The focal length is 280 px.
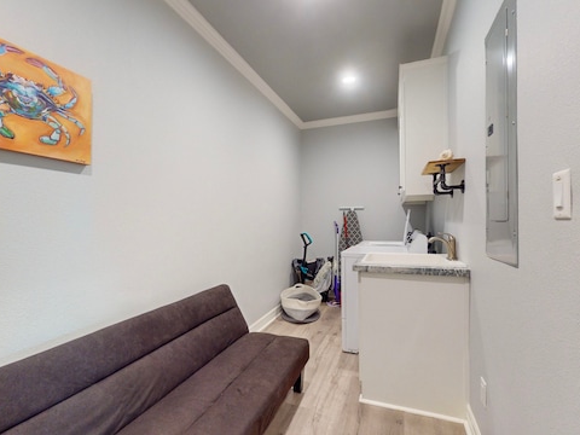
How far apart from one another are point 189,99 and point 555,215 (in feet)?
7.14

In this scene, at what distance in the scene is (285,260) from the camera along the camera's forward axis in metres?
3.99

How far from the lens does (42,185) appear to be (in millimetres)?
1183

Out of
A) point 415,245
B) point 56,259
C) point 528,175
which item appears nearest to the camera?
point 528,175

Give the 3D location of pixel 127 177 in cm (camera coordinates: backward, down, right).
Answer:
(-159, -23, -94)

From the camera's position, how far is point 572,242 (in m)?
0.70

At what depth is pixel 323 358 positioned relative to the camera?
257cm

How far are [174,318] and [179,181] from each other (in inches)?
36.9

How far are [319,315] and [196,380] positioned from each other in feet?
7.41

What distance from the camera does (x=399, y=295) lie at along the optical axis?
1.84 meters

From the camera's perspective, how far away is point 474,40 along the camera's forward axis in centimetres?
162

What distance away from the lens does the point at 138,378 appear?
1320 millimetres

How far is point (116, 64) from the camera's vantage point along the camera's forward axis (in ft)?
5.03

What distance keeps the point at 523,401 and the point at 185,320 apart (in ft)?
5.34

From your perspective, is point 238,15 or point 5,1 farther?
point 238,15

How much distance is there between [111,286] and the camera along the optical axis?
4.88ft

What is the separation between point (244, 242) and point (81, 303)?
5.56ft

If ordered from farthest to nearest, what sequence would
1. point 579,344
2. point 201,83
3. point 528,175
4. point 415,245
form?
point 415,245
point 201,83
point 528,175
point 579,344

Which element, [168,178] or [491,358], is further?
[168,178]

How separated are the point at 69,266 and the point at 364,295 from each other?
1.68 metres

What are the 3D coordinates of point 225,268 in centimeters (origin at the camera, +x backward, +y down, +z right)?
(-257, 47, -60)

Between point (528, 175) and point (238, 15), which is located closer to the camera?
point (528, 175)

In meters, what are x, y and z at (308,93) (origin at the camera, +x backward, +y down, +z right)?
(-3.60, -1.57, 0.22)
